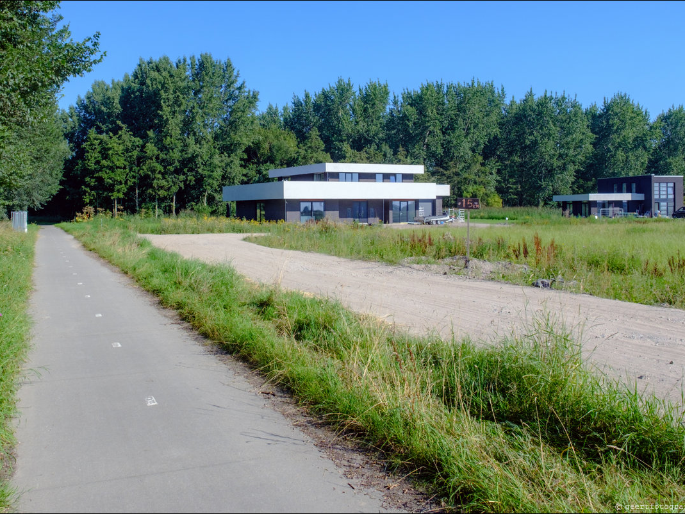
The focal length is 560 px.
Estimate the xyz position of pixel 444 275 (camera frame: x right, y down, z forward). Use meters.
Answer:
(2.93, 0.55, 16.09)

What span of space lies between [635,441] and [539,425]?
2.32 feet

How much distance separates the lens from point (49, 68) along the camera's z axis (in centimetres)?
1391

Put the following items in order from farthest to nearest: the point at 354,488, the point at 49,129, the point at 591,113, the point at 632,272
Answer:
the point at 591,113 → the point at 49,129 → the point at 632,272 → the point at 354,488

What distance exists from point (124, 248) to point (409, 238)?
11.4 metres

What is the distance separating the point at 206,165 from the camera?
62433 mm

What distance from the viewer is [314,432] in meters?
4.67

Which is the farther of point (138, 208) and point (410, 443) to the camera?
point (138, 208)

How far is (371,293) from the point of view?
12694 mm

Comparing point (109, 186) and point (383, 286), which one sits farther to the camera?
point (109, 186)

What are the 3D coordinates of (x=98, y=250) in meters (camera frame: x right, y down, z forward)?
(-9.62, -0.24, 21.92)

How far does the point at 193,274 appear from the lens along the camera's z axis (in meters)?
11.6

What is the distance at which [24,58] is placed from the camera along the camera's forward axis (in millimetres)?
13558

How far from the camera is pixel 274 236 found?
29.9m

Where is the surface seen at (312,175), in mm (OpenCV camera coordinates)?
(-2976, -8054, 55039)

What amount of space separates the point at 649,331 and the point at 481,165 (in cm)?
7356

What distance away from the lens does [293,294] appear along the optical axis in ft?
32.4

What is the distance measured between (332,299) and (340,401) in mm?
5412

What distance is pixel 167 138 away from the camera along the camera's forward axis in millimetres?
61086

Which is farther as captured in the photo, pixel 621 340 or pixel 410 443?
pixel 621 340

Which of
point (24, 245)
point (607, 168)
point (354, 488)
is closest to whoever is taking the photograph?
point (354, 488)

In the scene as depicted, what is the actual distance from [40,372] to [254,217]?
50224mm

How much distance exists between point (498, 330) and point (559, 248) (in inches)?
357
